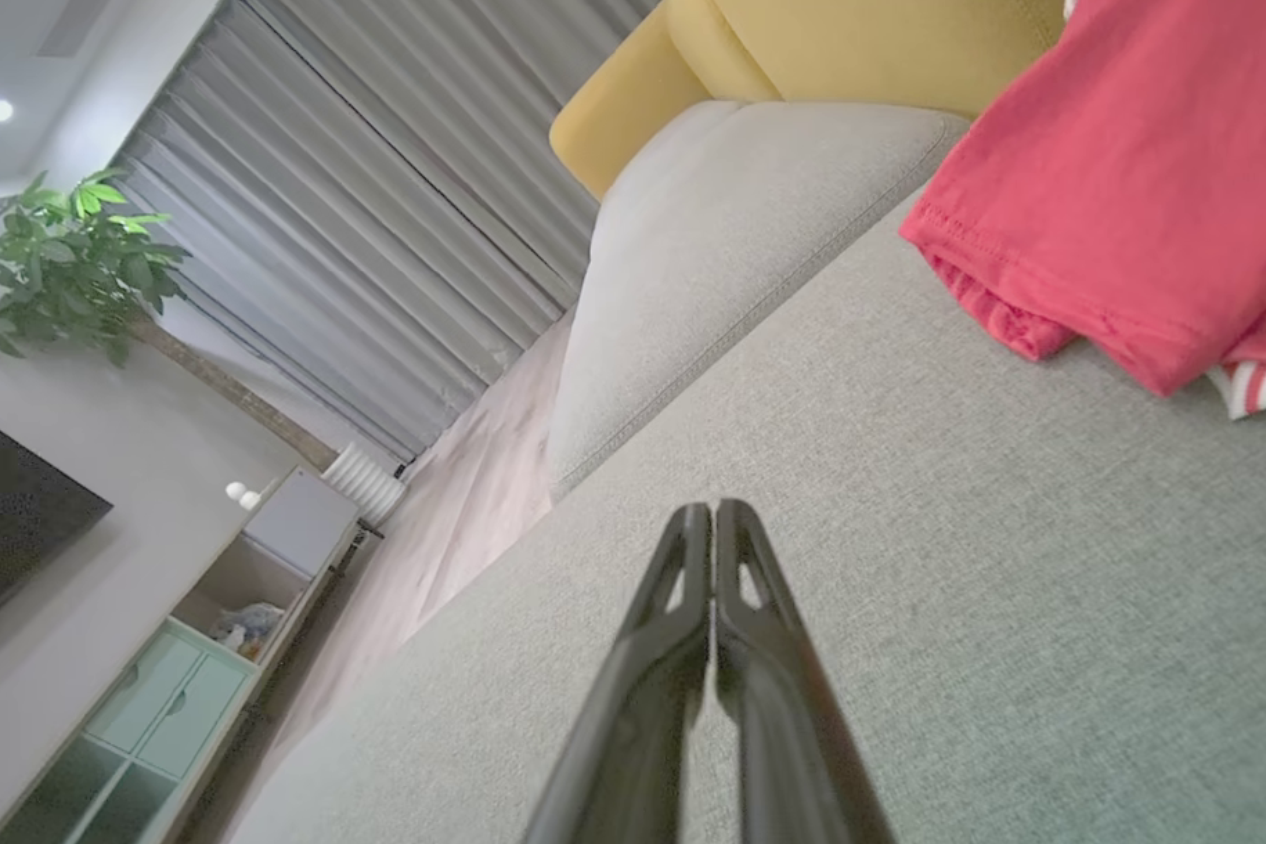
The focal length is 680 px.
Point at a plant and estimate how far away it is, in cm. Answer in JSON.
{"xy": [74, 264], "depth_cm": 260.7}
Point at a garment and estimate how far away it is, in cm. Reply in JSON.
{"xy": [1215, 152], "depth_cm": 18.4}
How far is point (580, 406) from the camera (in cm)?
72.8
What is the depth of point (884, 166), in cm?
60.1
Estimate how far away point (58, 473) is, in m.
2.32
